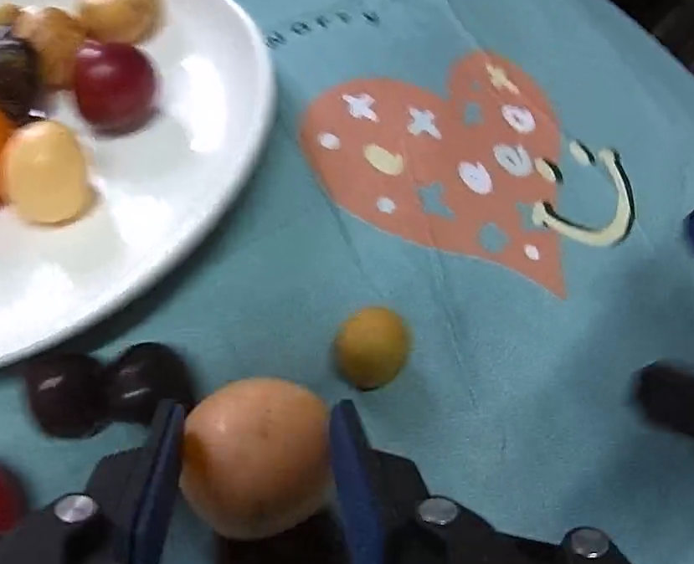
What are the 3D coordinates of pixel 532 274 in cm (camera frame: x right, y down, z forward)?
(8.1, -0.3, 21.3)

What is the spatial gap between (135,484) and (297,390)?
0.186 feet

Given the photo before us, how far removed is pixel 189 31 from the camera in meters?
0.233

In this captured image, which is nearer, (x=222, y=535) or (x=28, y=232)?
(x=222, y=535)

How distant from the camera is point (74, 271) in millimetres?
170

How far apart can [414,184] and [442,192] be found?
0.042 ft

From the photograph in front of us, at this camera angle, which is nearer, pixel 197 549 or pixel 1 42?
pixel 197 549

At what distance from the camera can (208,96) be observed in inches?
8.49

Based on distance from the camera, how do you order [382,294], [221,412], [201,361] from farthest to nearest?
[382,294], [201,361], [221,412]

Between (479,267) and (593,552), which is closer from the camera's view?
(593,552)

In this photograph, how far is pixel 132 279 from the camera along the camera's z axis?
0.142 m

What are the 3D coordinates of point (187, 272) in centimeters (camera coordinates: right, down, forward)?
(-5.8, -0.4, 18.2)

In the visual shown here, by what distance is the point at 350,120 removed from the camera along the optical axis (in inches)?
9.09

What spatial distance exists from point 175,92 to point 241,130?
62 mm

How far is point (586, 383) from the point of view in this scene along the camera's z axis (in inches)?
7.64

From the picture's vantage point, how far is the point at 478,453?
174 mm

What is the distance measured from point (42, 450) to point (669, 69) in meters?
0.452

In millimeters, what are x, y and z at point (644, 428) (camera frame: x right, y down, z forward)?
(131, 61, 189)

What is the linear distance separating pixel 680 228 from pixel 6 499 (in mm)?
328

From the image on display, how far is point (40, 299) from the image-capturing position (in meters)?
0.162

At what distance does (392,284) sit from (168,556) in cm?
12.6

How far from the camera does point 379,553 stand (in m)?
0.075

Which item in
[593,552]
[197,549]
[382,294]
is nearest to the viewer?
[593,552]
